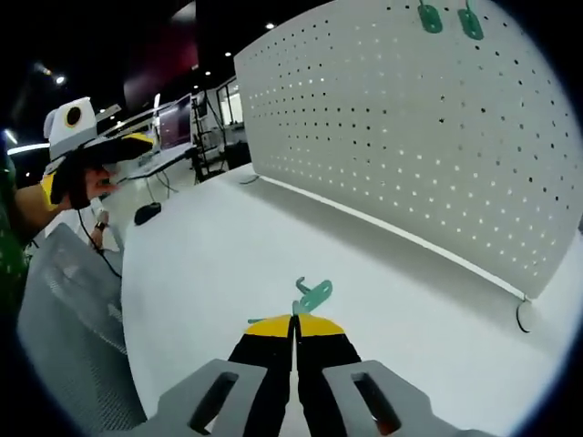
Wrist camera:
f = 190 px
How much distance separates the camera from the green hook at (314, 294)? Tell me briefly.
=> The camera is separated from the green hook at (314, 294) by 0.188m.
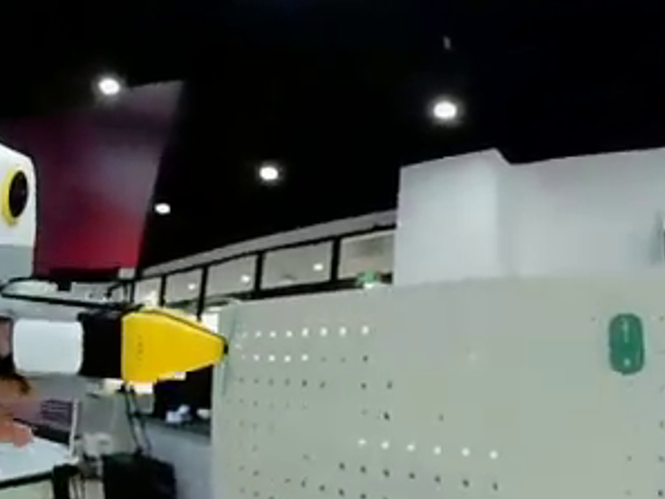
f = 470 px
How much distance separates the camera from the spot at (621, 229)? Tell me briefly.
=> The camera is separated from the spot at (621, 229) by 2.445m.
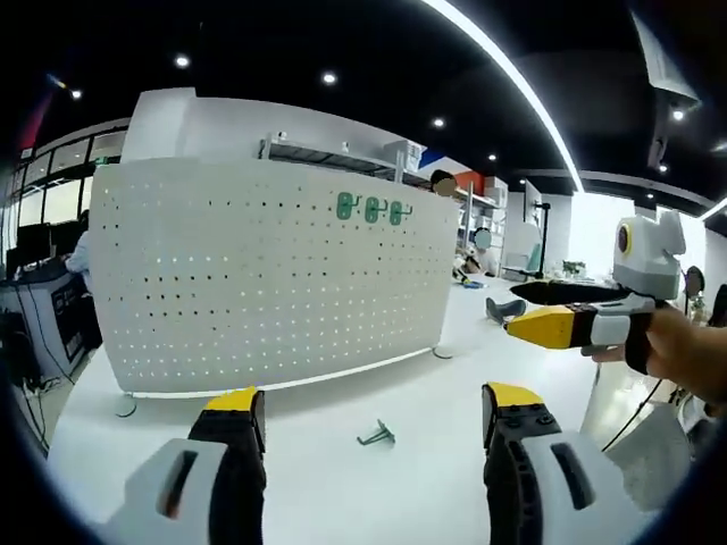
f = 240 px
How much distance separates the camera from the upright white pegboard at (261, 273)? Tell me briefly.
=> The camera is separated from the upright white pegboard at (261, 273) by 0.323m.
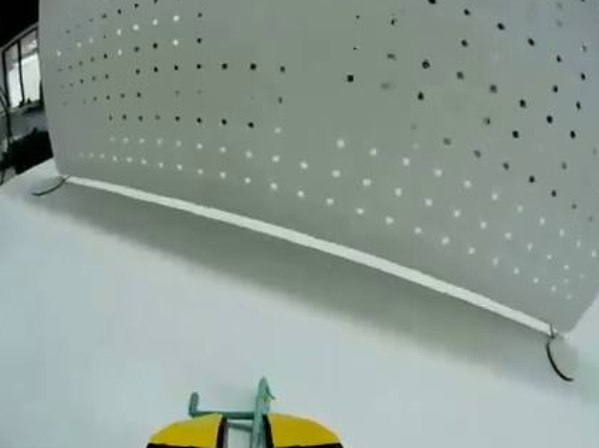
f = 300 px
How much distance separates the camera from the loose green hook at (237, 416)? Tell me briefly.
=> The camera is separated from the loose green hook at (237, 416) by 0.128m.
